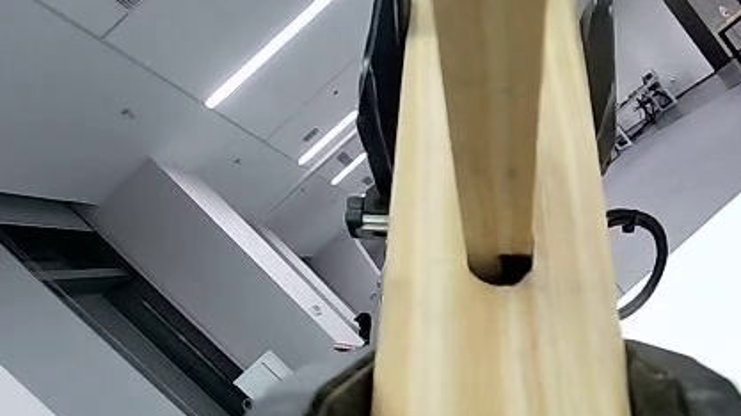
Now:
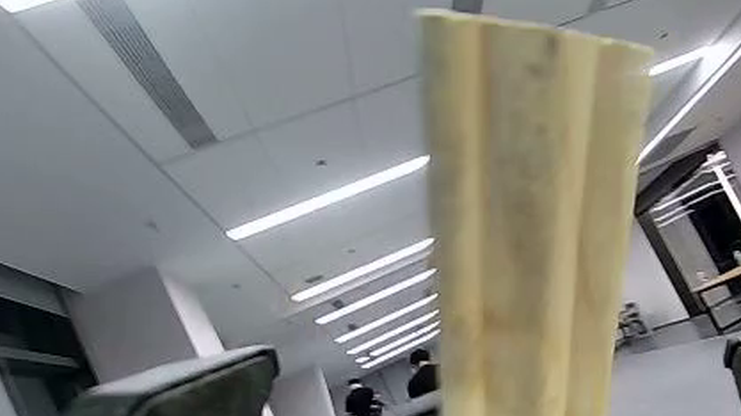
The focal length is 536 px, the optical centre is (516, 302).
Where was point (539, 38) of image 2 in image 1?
out of view
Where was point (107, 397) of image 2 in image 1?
on the gripper
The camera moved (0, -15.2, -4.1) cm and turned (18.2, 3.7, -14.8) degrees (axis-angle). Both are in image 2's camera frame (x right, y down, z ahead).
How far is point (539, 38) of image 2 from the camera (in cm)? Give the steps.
Match in image 1: out of view, so can't triangulate
Depth by eye ≈ 6.1 cm
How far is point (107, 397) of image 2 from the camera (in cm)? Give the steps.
Match in image 1: it moves with the camera, so can't triangulate
Depth by eye ≈ 6.8 cm
